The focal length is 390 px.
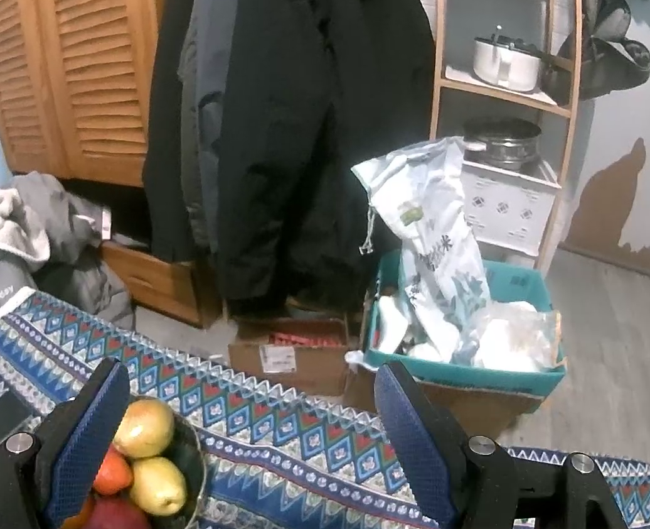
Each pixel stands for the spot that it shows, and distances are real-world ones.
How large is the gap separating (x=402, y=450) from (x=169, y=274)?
0.954 meters

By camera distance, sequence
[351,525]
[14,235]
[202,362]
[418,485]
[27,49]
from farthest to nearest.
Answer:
[27,49], [14,235], [202,362], [351,525], [418,485]

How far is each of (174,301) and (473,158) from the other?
83.7 cm

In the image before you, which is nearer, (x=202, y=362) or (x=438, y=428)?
(x=438, y=428)

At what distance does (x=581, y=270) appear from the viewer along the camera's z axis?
1.413 m

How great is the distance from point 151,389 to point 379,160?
1.517ft

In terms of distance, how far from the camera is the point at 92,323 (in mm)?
536

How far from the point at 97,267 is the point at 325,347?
2.238 feet

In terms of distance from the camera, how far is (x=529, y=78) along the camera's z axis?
2.127 feet

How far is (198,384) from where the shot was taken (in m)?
0.481

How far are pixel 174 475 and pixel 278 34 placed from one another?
1.965 ft

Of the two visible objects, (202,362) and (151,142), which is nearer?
(202,362)

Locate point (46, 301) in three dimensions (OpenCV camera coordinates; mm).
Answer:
(-495, 68, 564)

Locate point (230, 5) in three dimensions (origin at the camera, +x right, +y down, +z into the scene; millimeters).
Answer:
(-132, -418, 510)

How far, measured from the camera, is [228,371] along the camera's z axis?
0.497 meters

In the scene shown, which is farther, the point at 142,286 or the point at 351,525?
the point at 142,286

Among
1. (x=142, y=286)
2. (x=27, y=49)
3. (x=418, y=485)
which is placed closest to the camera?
(x=418, y=485)

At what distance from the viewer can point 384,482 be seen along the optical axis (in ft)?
1.286

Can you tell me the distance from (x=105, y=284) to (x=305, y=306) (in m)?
0.573

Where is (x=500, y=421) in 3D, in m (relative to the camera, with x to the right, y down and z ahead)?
(0.340, 0.286, 0.633)

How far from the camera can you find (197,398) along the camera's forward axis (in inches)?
18.36

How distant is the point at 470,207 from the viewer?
2.460 feet

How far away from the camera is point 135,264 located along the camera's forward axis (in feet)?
3.209
